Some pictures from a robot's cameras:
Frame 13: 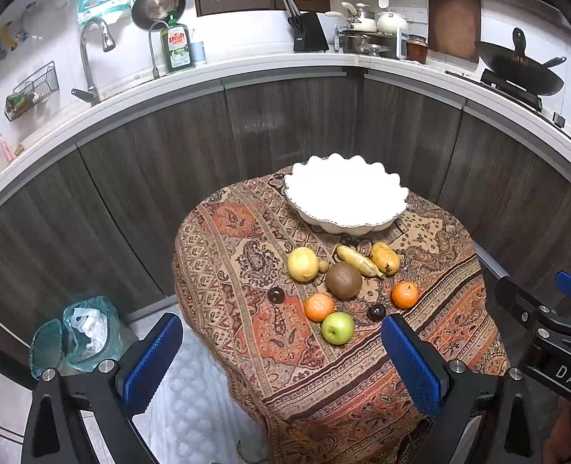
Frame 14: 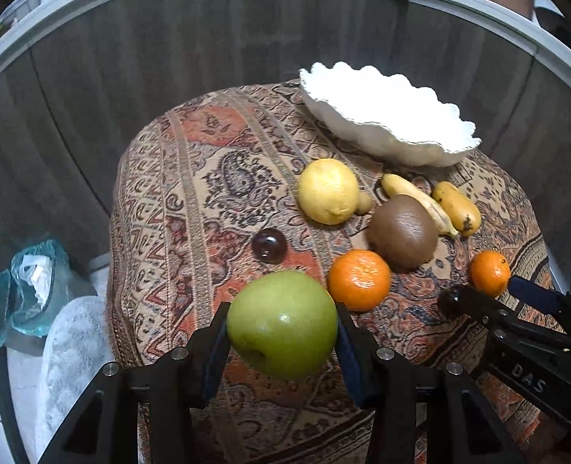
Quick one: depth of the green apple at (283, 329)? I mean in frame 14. Approximately 0.084 m.
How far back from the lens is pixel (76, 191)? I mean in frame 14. Maybe 0.429 m.
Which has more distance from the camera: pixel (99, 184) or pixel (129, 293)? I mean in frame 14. It's pixel (99, 184).
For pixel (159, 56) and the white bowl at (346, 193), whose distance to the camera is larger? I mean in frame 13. Pixel (159, 56) is the farther one.
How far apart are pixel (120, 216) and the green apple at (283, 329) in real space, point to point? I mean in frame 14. It's about 0.245 m.
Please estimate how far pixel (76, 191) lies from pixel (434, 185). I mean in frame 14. My estimate is 0.731 m.
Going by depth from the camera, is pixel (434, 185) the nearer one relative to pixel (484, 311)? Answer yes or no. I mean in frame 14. no
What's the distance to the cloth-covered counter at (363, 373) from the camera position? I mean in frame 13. It's roughly 0.294 m from the lens.
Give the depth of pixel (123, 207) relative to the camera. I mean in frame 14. Maybe 0.231 m.
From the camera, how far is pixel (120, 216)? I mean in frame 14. 0.231 m.
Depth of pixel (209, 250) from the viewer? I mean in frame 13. Roughly 0.485 m from the viewpoint.
